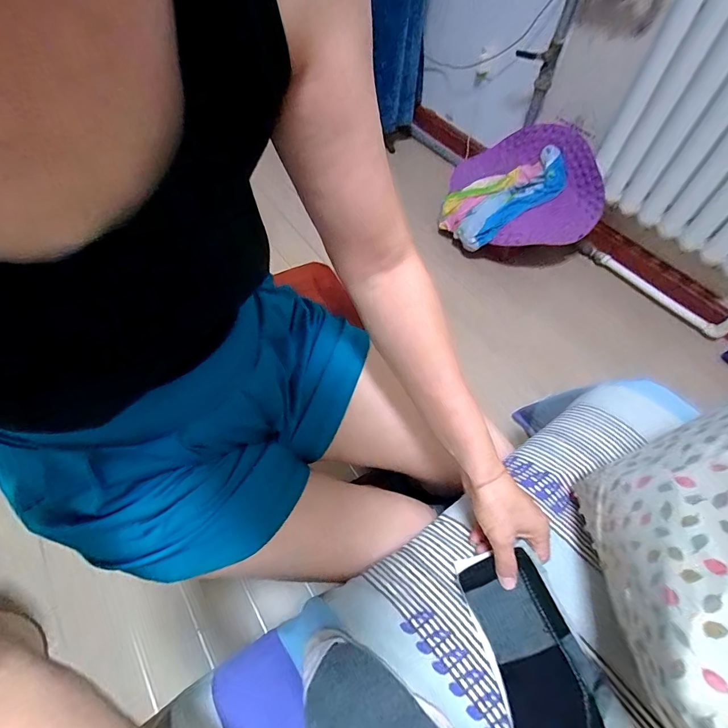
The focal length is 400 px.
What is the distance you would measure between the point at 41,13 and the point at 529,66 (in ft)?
5.75

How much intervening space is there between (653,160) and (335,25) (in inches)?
57.79

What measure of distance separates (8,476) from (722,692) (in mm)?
574

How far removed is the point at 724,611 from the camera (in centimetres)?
24.4

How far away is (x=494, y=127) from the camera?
1.72m

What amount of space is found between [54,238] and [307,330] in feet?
1.08

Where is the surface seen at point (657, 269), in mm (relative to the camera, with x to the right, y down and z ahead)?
(1060, -340, 1429)

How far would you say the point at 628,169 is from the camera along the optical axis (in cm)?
134.0

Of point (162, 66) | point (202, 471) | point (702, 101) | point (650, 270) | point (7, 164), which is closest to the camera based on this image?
point (7, 164)

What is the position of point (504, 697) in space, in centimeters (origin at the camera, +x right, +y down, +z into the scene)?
(12.3, 29.2, 34.6)

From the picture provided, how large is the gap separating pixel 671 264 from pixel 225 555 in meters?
1.65

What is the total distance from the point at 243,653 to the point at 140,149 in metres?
0.45

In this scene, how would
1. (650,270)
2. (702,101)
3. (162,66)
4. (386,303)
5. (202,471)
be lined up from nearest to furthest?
(162,66) → (386,303) → (202,471) → (702,101) → (650,270)

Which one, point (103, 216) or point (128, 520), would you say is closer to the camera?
point (103, 216)

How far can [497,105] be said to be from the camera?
166.9 cm

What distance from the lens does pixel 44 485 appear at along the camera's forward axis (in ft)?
1.18

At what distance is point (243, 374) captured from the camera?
0.41 m

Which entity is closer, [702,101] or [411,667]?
[411,667]

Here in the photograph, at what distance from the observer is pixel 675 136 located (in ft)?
3.80

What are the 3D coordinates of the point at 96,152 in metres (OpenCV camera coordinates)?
(-0.123, -0.097, 0.182)

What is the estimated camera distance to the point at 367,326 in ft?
1.26

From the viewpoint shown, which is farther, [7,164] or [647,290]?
[647,290]

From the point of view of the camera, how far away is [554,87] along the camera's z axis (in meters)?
1.53
